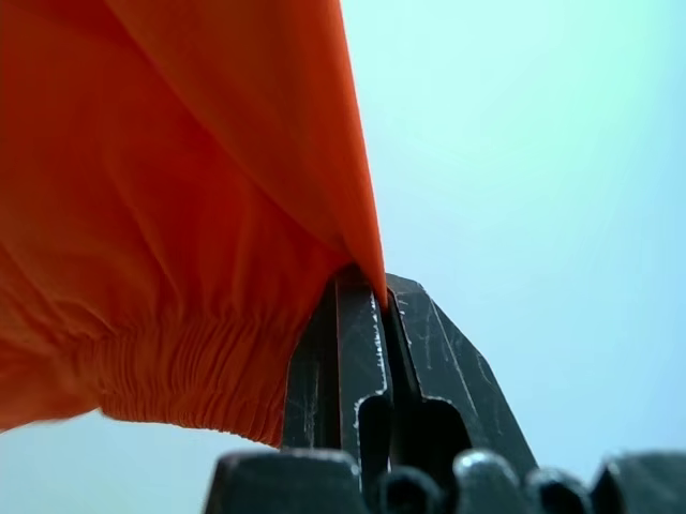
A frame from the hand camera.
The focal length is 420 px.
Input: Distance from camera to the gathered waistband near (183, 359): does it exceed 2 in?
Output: yes
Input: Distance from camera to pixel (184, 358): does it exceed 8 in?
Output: no
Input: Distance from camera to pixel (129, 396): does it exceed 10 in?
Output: no
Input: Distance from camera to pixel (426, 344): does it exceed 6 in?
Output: no
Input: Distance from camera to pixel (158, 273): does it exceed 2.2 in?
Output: yes
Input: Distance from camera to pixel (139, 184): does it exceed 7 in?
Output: no
